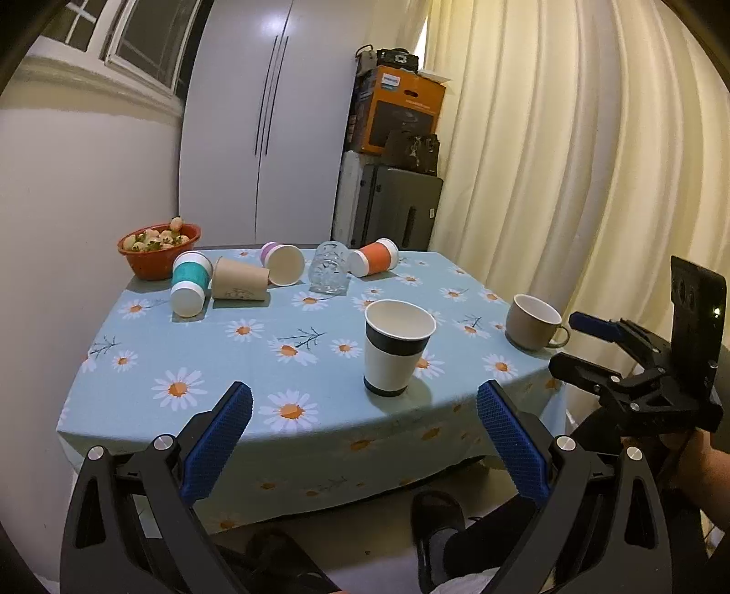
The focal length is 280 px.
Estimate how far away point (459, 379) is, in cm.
35.0
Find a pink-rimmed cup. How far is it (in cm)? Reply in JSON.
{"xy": [284, 263], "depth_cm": 47.8}
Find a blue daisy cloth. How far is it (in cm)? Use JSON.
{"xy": [219, 356], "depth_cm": 31.1}
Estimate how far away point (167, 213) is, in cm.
123.9
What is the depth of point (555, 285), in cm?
85.6
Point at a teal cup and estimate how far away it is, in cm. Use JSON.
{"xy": [191, 283], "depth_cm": 34.6}
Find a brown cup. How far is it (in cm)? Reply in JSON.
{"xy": [239, 285], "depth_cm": 39.9}
